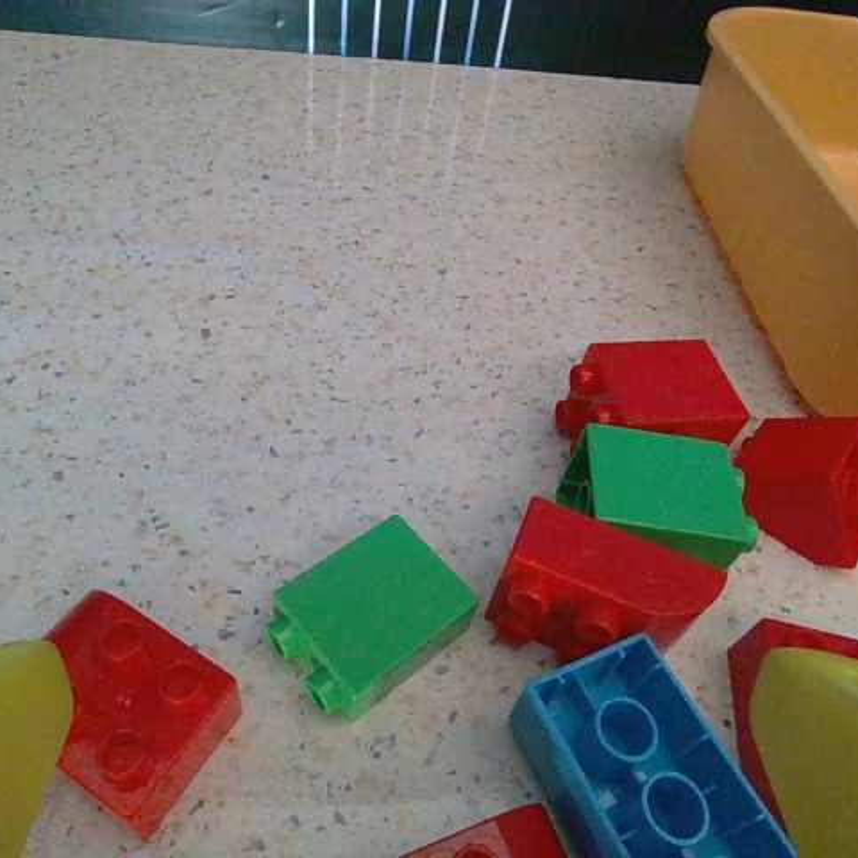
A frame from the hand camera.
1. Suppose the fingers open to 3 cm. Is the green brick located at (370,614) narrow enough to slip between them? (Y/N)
N
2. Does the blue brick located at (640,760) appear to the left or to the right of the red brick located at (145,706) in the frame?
right
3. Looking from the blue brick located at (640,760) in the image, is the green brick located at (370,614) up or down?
up
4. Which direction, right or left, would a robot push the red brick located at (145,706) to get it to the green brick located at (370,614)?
right
